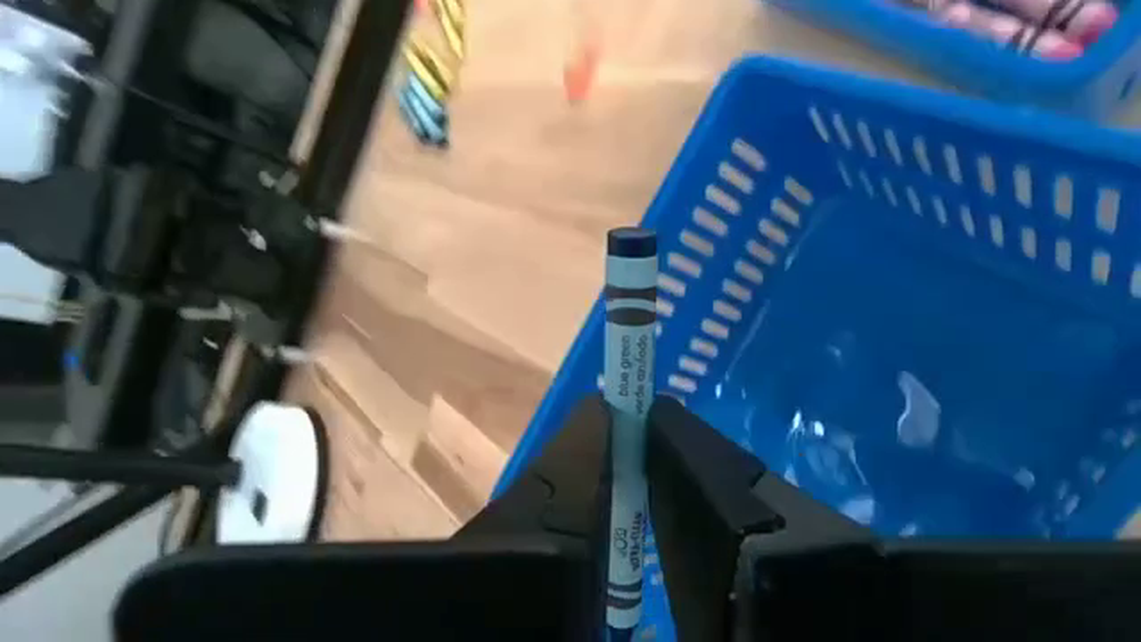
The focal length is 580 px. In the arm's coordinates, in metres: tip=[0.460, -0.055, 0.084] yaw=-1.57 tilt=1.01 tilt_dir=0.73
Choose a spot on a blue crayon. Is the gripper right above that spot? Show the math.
Blue crayon: pixel (632, 243)
Where the gripper would land: (835, 449)
Offset right in the picture ≈ 0.018 m (measured parallel to the ground, though from here the point appears left of the landing spot)
Offset up in the picture ≈ 0.023 m
Picture right, in the arm's axes = (cos(yaw), sin(yaw)) = (cos(-1.57), sin(-1.57)) = (0.001, -1.000)
Picture up, in the arm's axes = (-sin(yaw), cos(yaw)) = (1.000, 0.001)
Move = offset right * picture right + offset up * picture up = 0.018 * (0.001, -1.000) + 0.023 * (1.000, 0.001) = (0.023, -0.018) m
Goal = tip + move = (0.460, -0.055) + (0.023, -0.018) = (0.483, -0.073) m
Distance to move = sqrt(0.023^2 + (-0.018)^2) = 0.029 m
Lined up (within 0.02 m)? 0.029 >= 0.02, so no
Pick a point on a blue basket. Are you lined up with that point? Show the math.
Blue basket: pixel (897, 223)
Where the gripper would land: (835, 449)
Offset right in the picture ≈ 0.027 m
Offset up in the picture ≈ 0.061 m
Picture right, in the arm's axes = (cos(yaw), sin(yaw)) = (cos(-1.57), sin(-1.57)) = (0.001, -1.000)
Picture up, in the arm's axes = (-sin(yaw), cos(yaw)) = (1.000, 0.001)
Move = offset right * picture right + offset up * picture up = 0.027 * (0.001, -1.000) + 0.061 * (1.000, 0.001) = (0.061, -0.027) m
Goal = tip + move = (0.460, -0.055) + (0.061, -0.027) = (0.521, -0.082) m
Distance to move = sqrt(0.061^2 + (-0.027)^2) = 0.067 m
Lined up (within 0.02 m)? 0.067 >= 0.02, so no
